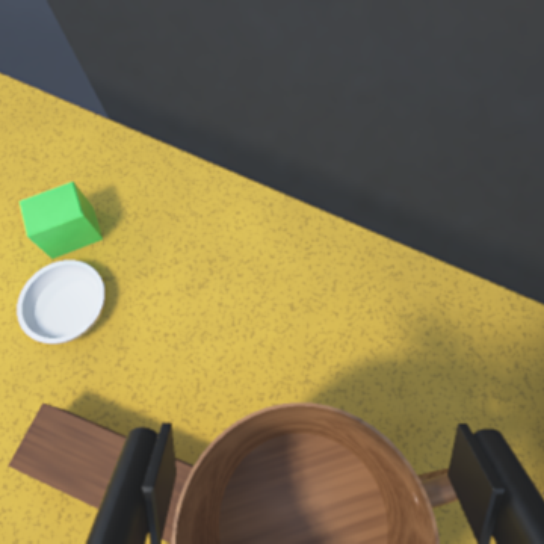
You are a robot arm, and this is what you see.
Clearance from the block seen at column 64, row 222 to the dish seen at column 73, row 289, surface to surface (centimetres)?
1.1
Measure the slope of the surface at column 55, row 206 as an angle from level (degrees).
0
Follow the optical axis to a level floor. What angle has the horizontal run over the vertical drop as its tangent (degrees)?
24
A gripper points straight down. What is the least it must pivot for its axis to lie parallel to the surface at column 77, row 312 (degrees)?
90
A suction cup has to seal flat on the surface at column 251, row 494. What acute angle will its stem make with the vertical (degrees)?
0
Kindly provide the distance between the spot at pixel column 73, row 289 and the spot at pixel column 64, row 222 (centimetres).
4.4
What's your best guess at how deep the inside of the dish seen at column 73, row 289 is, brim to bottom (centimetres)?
0.9
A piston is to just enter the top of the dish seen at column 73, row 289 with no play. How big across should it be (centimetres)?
4.9
